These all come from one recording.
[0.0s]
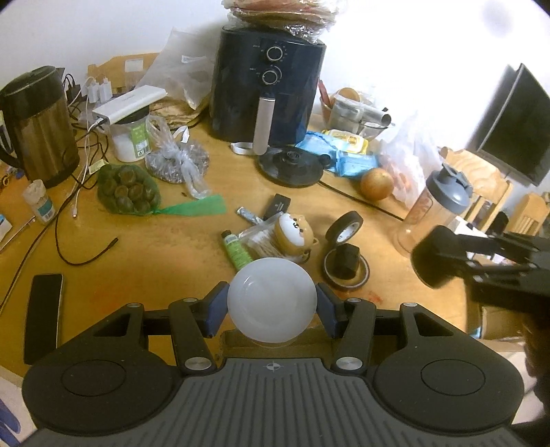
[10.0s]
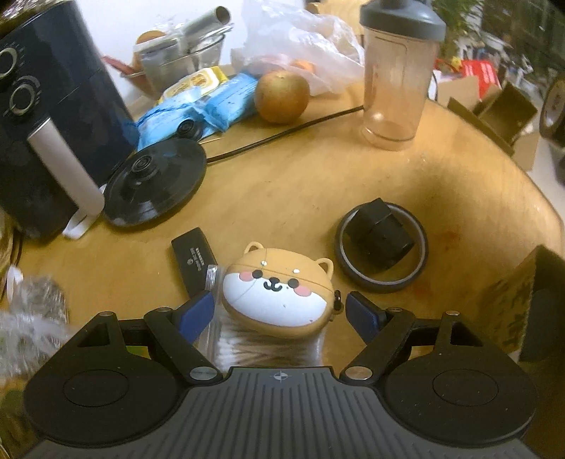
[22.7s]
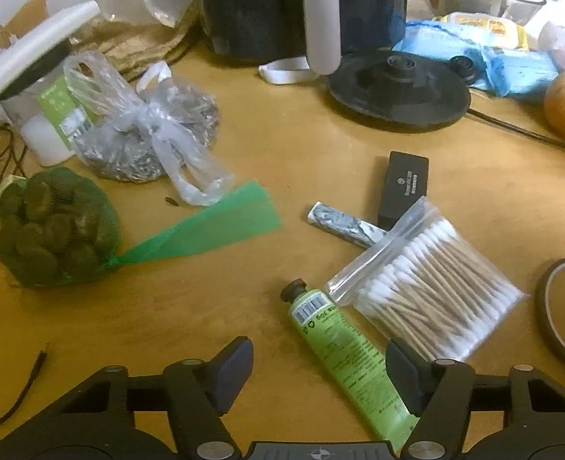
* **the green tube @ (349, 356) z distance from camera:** 6.9 in
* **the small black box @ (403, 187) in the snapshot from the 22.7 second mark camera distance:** 9.6 in
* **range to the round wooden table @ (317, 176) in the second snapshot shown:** 10.9 in
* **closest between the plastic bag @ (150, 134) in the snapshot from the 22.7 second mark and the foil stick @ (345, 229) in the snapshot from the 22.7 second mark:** The foil stick
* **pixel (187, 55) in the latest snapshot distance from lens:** 17.6 in
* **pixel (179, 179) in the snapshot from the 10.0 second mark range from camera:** 10.8 in
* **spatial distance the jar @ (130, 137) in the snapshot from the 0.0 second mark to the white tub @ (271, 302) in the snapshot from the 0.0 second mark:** 19.0 in
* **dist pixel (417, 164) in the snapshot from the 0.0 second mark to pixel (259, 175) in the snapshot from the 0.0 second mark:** 15.0 in
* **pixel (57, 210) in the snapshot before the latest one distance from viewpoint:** 10.0 in
